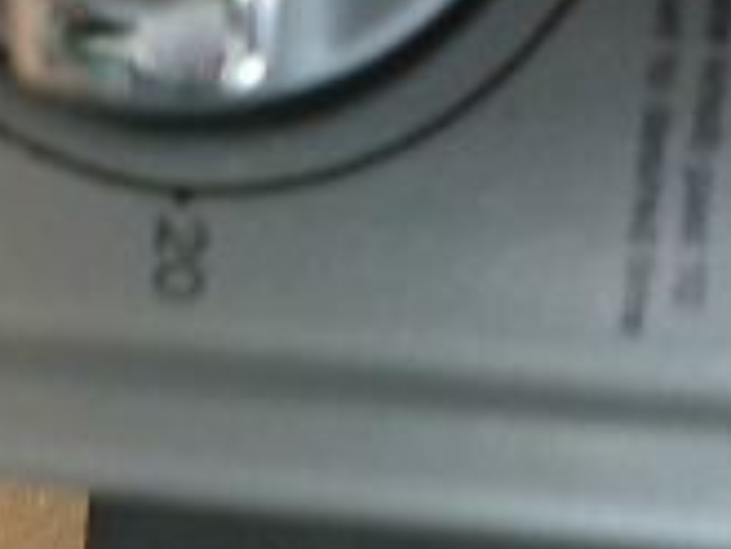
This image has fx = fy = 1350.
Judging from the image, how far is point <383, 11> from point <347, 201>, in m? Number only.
0.010
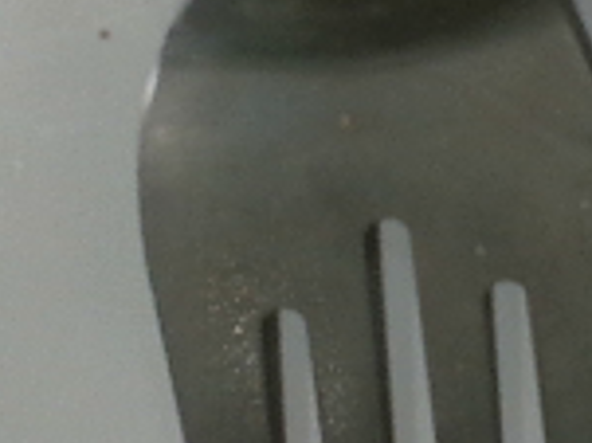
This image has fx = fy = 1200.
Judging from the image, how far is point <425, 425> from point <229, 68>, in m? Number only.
0.047
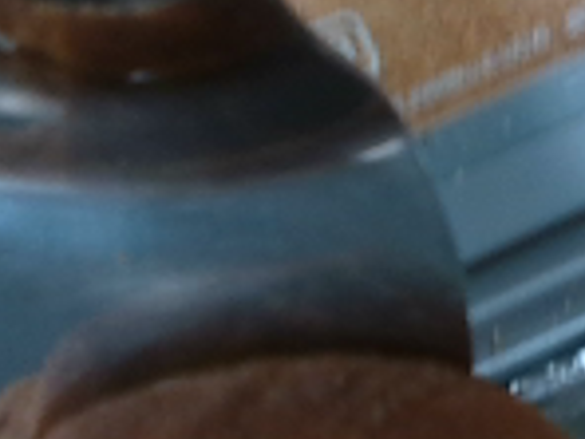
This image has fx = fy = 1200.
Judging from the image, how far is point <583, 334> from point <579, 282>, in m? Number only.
0.008
